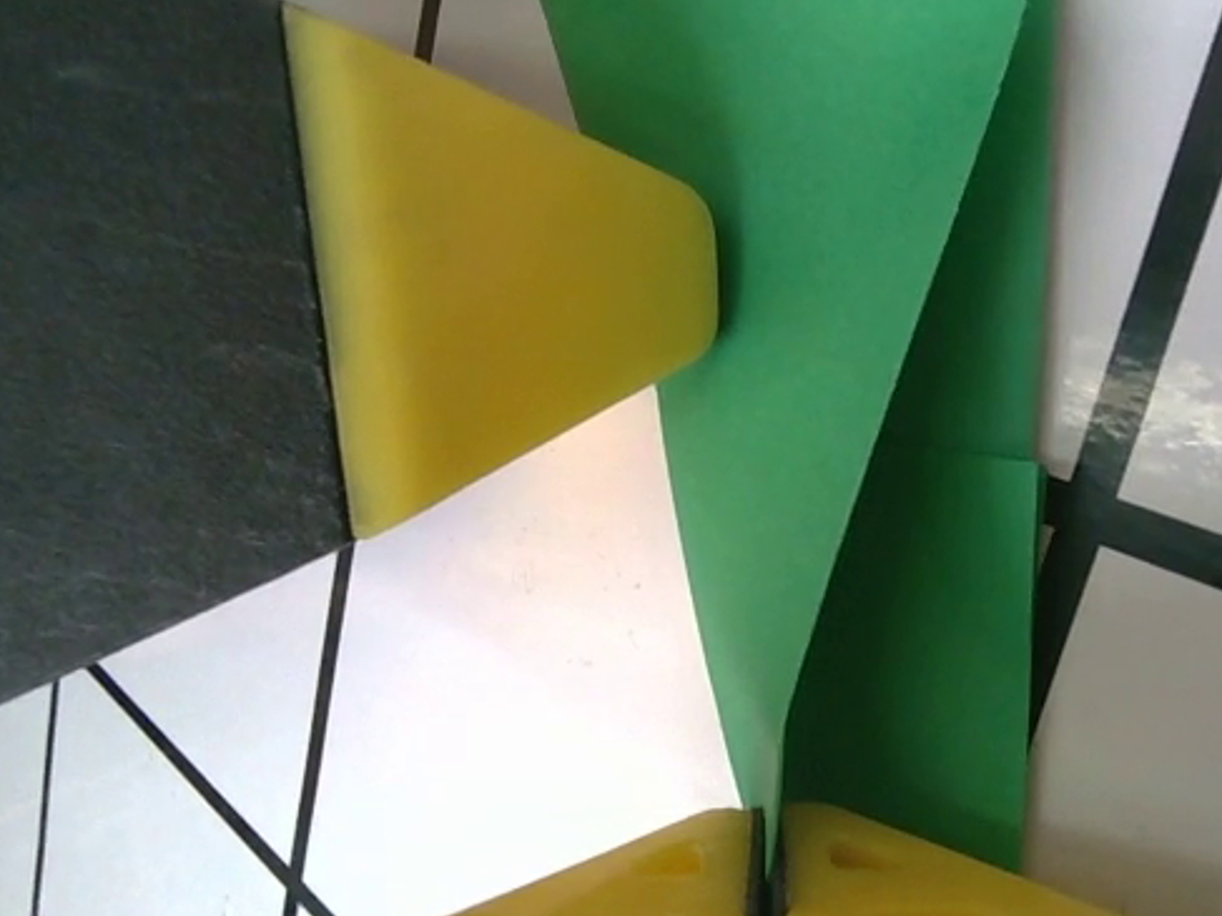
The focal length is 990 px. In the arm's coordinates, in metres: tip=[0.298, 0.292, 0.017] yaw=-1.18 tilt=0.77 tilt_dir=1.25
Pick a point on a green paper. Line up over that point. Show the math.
Green paper: at (789, 43)
Where the gripper would land: (810, 837)
Gap right in the image ≈ 0.006 m (as if seen from straight overhead; perspective puts the point's pixel left of the landing spot)
Gap up in the image ≈ 0.074 m
Image right, in the arm's axes = (cos(yaw), sin(yaw)) = (cos(-1.18), sin(-1.18)) = (0.381, -0.925)
Image up, in the arm's axes = (-sin(yaw), cos(yaw)) = (0.925, 0.381)
Move = gap right * image right + gap up * image up = 0.006 * (0.381, -0.925) + 0.074 * (0.925, 0.381) = (0.071, 0.023) m
Goal = tip + move = (0.298, 0.292) + (0.071, 0.023) = (0.369, 0.315) m
Length of the move = sqrt(0.071^2 + 0.023^2) = 0.075 m
Lined up before the move (within 0.02 m)? 0.075 >= 0.02, so no
